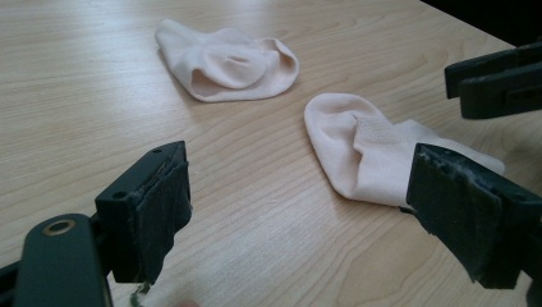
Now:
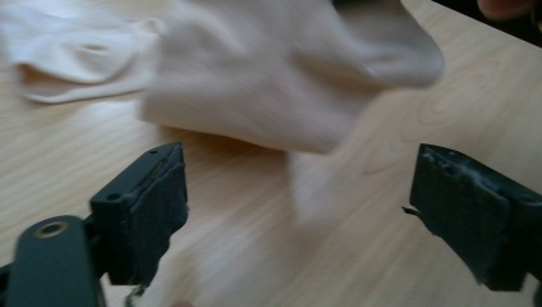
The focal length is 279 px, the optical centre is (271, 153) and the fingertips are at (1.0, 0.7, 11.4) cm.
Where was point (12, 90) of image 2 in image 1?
[175, 88]
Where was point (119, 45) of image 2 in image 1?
[256, 59]
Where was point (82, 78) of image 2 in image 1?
[229, 84]
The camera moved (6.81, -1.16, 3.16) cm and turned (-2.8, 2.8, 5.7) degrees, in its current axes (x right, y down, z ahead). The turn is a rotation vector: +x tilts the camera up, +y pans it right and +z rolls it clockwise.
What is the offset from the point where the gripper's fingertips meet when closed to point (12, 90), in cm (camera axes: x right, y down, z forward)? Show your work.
Same point in image 1: (175, 88)
Lens distortion: small
With the camera's turn undone = (175, 88) rotated by (2.8, -2.8, -5.7) degrees = (151, 83)
Parallax in x = 151 - 12 = 139 px
Pixels from centre = 151 - 271 = -120 px
Depth = (focal length · move right - pixels from centre · move ahead) / parallax = (279 · 6.81 - (-120) · 3.16) / 139 = (1899.99 - (-379.2)) / 139 = 2279.19 / 139 = 16.4 cm
Right of the camera ≈ -15.4 cm
Down from the camera ≈ -3.8 cm
From the fingertips = (right, down, depth) - fingertips = (-15.4, -3.8, 16.4) - (1.0, 0.7, 11.4) = (-16.4, -4.5, 5.0) cm
Between the fingers? no
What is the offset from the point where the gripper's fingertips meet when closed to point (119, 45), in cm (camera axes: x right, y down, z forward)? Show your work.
Same point in image 1: (256, 59)
Lens distortion: small
With the camera's turn undone = (256, 59) rotated by (2.8, -2.8, -5.7) degrees = (232, 46)
Parallax in x = 232 - 119 = 113 px
Pixels from centre = 232 - 271 = -39 px
Depth = (focal length · move right - pixels from centre · move ahead) / parallax = (279 · 6.81 - (-39) · 3.16) / 113 = (1899.99 - (-123.24)) / 113 = 2023.23 / 113 = 17.9 cm
Right of the camera ≈ -9.9 cm
Down from the camera ≈ -7.0 cm
From the fingertips = (right, down, depth) - fingertips = (-9.9, -7.0, 17.9) - (1.0, 0.7, 11.4) = (-10.9, -7.7, 6.5) cm
Between the fingers? no
